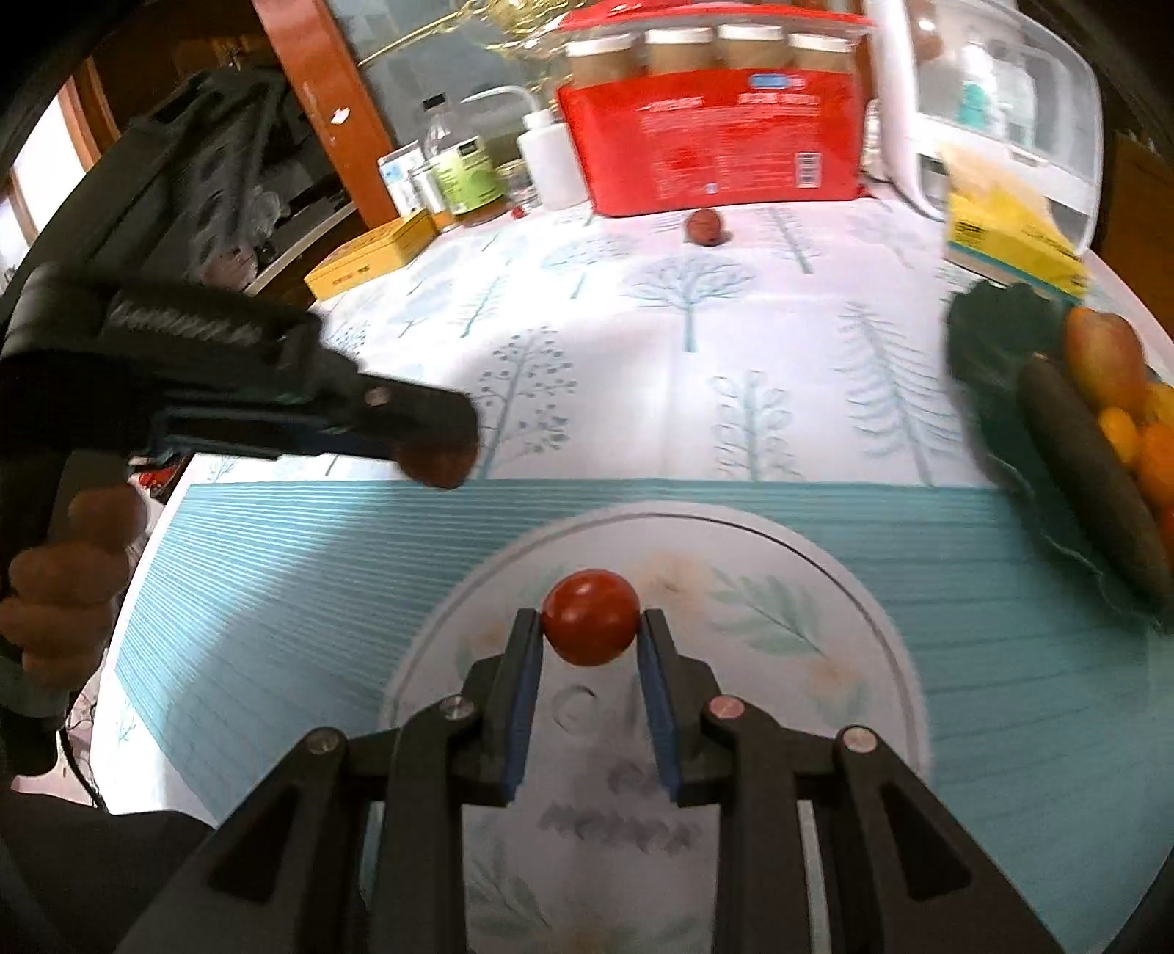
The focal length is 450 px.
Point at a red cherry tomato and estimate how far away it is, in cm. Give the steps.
Location: (592, 616)
Endpoints: (550, 643), (635, 590)
Apparent size = √((635 - 550)² + (643 - 590)²) = 100 px
True size ≈ 2.6 cm
Depth = focal length × true size / apparent size = 450 × 2.6 / 100 = 11.7 cm
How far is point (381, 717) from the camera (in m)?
0.158
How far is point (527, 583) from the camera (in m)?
0.178
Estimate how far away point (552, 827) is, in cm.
12.1
